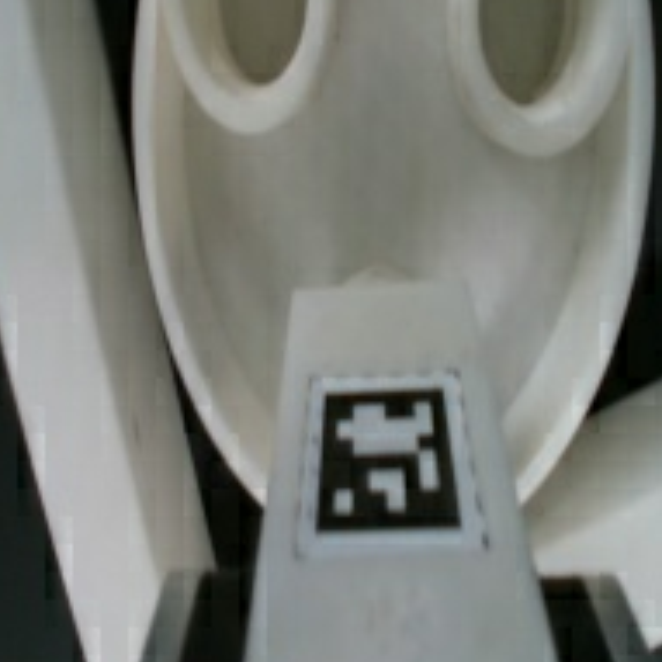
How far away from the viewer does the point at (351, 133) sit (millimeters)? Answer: Approximately 127 millimeters.
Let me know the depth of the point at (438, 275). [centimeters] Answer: Approximately 13.1 centimeters.
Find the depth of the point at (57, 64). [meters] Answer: Approximately 0.119 meters.
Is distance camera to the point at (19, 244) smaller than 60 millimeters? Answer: No.
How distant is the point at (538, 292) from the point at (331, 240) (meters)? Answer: Approximately 0.049 meters.
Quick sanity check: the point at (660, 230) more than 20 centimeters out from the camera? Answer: No.
